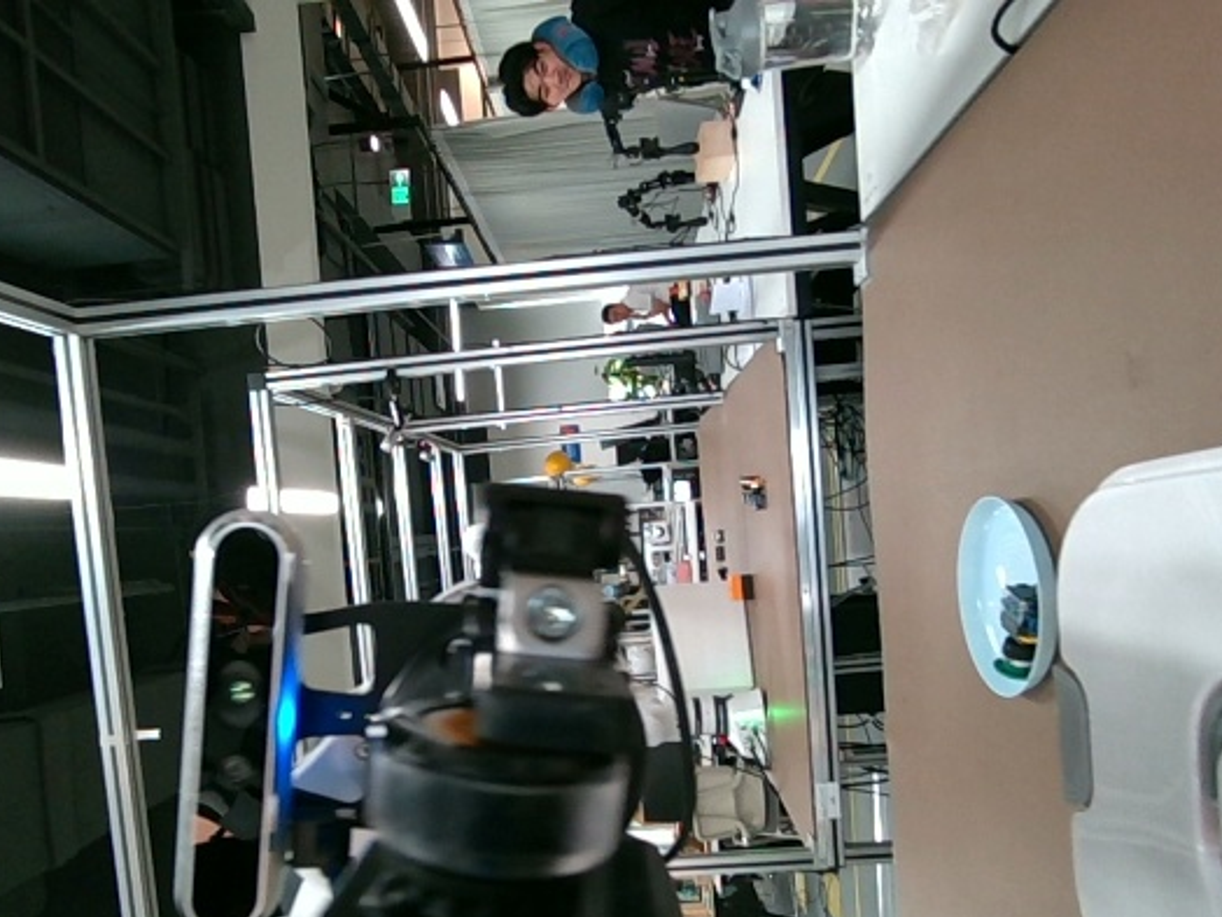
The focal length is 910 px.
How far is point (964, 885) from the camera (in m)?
1.023
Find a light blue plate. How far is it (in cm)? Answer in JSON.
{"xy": [1003, 547], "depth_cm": 78.6}
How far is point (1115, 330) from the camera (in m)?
0.621
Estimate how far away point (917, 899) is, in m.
1.210
